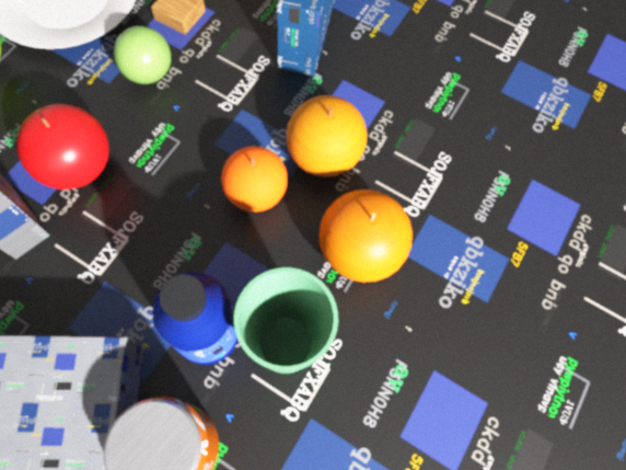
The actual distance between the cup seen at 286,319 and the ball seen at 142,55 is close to 29.4 cm.
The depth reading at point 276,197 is 49.1 cm.
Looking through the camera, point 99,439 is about 38.8 cm away.
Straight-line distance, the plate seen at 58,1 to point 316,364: 49.5 cm.
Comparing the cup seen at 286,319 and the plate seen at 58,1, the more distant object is the plate.
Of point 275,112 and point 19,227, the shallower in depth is point 19,227.
